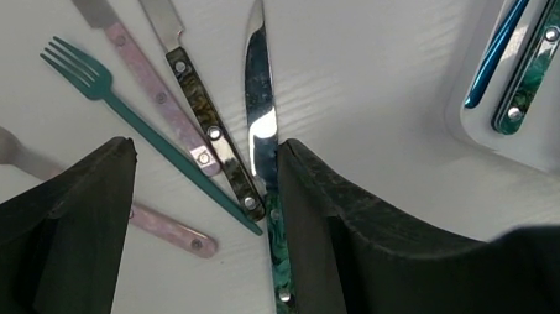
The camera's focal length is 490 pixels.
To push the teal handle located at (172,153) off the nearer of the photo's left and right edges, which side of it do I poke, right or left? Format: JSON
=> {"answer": "right"}
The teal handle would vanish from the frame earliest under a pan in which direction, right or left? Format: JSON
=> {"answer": "right"}
